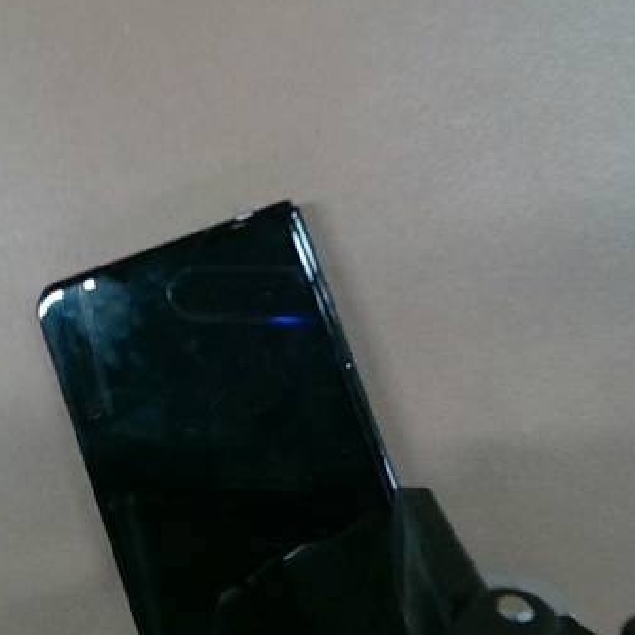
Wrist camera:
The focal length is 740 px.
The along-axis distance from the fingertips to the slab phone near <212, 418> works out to 1.5 centimetres.
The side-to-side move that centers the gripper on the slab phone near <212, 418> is 0.7 centimetres right.
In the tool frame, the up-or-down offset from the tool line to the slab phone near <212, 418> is 1.4 centimetres up.
